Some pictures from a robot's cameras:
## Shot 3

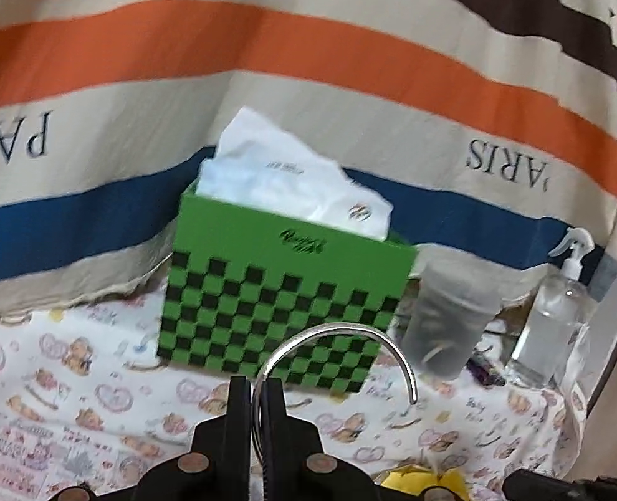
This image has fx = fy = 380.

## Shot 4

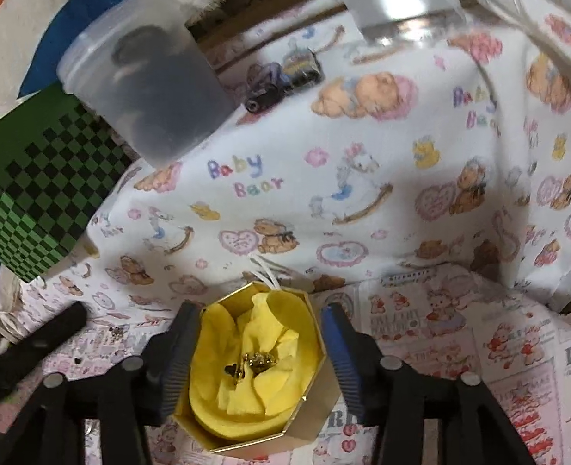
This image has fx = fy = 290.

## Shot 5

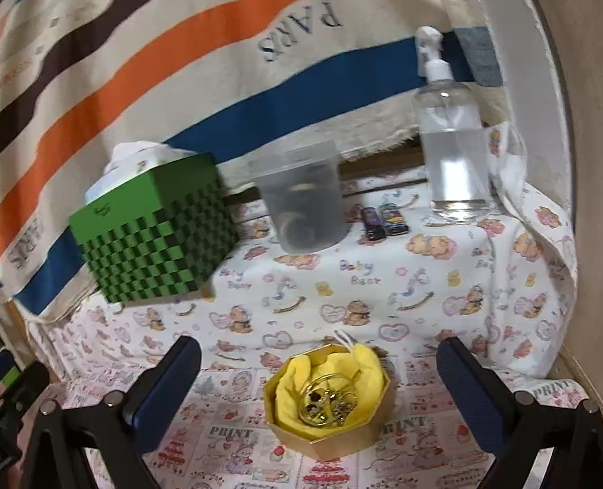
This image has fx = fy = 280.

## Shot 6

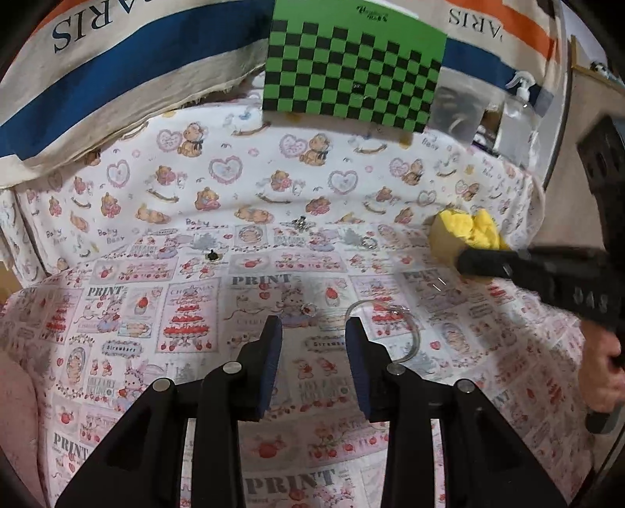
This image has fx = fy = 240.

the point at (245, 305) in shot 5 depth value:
298 mm.
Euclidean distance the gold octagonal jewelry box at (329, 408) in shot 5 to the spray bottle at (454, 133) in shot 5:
305 mm.
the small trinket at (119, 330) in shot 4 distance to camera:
318 mm.
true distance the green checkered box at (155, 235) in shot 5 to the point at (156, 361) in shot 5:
252 mm.
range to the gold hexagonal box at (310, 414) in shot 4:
132 mm.
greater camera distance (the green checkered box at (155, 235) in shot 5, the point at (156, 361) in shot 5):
The point at (156, 361) in shot 5.
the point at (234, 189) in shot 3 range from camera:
278 mm.
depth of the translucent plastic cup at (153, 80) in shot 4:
135 mm.
